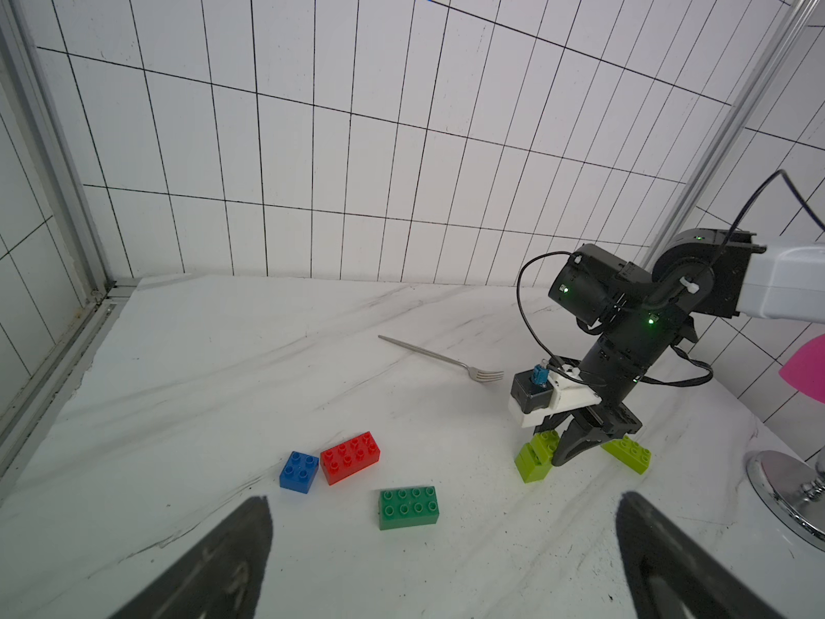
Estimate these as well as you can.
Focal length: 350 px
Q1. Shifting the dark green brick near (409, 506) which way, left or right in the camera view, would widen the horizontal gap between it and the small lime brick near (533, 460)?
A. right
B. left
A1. B.

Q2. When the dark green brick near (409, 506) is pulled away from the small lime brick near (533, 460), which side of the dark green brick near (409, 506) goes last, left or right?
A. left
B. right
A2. B.

